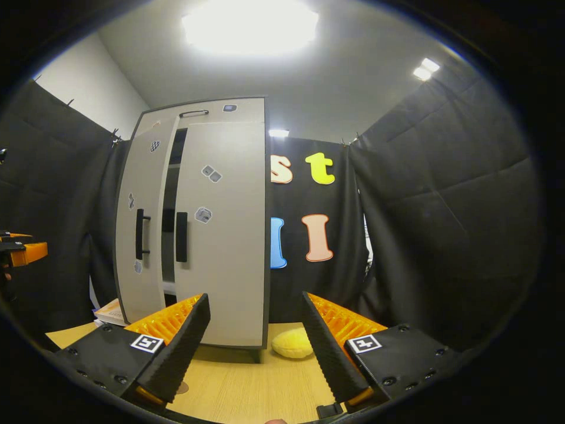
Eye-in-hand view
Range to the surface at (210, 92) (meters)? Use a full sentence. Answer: The surface at (210, 92) appears at a camera distance of 1.919 m.
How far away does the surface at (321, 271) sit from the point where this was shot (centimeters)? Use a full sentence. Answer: Seen from the camera, the surface at (321, 271) lies at a depth of 99.9 cm.
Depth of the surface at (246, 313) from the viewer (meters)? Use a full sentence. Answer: From the viewpoint of this photo, the surface at (246, 313) is 0.438 m away.
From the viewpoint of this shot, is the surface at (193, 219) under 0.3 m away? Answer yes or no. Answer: No.
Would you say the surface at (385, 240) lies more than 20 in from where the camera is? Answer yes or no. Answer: Yes.
